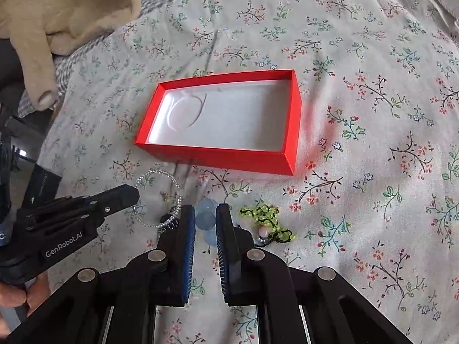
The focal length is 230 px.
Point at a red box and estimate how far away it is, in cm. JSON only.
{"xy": [243, 123], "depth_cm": 23.0}
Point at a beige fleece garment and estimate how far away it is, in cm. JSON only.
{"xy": [69, 5], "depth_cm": 70.0}
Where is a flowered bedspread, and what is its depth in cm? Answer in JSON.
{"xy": [392, 199], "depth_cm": 15.9}
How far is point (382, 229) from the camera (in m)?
0.157
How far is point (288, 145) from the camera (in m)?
0.186
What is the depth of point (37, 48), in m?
0.709
